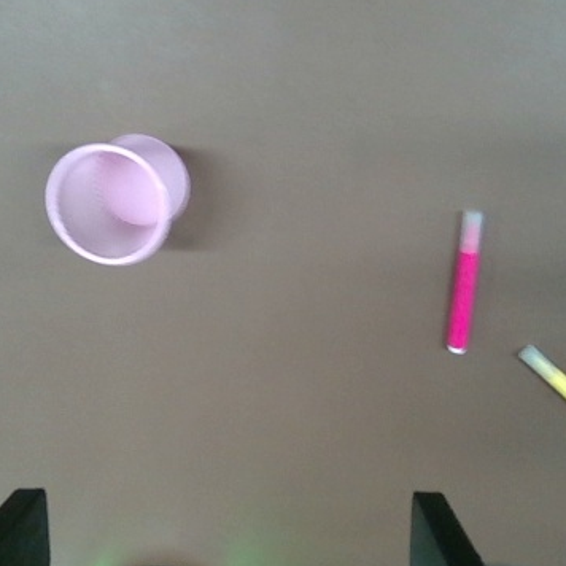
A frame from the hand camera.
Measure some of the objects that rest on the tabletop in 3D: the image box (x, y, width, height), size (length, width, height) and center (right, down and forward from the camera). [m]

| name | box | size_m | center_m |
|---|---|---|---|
| pink plastic cup | [46, 134, 143, 132] | [0.093, 0.089, 0.099] | [-0.126, -0.071, 0.497] |

